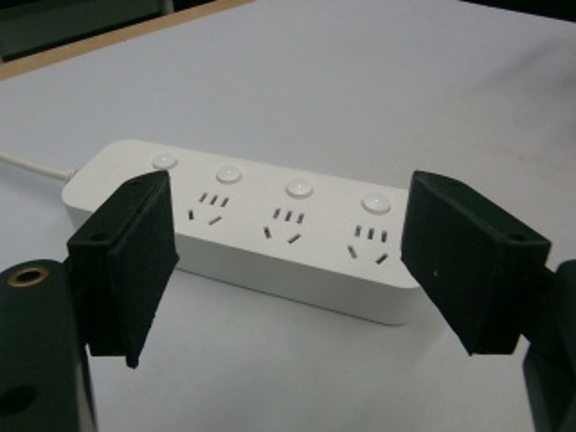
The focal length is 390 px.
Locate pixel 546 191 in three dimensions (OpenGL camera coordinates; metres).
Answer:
(0.172, 0.016, -0.270)

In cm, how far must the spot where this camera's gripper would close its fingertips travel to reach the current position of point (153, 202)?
4.1

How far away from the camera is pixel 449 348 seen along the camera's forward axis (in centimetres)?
18.7

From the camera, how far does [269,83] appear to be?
0.378m

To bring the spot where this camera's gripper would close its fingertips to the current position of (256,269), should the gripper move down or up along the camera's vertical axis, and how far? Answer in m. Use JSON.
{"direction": "down", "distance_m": 0.024}

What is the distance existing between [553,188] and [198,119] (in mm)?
268

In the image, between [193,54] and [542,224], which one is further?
[193,54]

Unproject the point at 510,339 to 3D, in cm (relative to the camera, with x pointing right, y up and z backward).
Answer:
(4.6, -2.5, -8.3)

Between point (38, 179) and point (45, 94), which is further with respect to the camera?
point (45, 94)

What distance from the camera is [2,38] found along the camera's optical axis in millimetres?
1331

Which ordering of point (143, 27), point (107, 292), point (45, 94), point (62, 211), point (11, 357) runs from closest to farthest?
point (11, 357), point (107, 292), point (62, 211), point (45, 94), point (143, 27)

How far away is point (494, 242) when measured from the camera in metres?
0.078

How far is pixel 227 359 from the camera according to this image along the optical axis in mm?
179

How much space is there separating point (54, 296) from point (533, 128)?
362 mm

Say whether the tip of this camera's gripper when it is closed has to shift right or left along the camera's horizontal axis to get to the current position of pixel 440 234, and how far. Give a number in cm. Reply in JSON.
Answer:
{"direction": "right", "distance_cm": 3.4}

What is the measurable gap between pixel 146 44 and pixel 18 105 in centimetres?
16.8

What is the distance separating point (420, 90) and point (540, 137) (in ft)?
0.354

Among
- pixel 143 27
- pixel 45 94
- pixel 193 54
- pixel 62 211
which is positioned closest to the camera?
pixel 62 211

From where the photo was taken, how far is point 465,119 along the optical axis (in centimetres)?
33.5

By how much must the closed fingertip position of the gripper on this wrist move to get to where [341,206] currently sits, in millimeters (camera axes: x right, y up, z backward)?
(25, 7, -99)

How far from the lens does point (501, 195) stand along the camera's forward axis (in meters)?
0.266

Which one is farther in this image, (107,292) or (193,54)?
(193,54)

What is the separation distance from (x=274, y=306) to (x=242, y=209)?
5.3 cm

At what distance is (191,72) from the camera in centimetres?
39.6

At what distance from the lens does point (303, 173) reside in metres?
0.231

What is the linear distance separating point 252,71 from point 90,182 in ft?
0.769

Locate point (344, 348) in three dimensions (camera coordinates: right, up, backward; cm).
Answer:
(2.6, -6.2, -18.5)
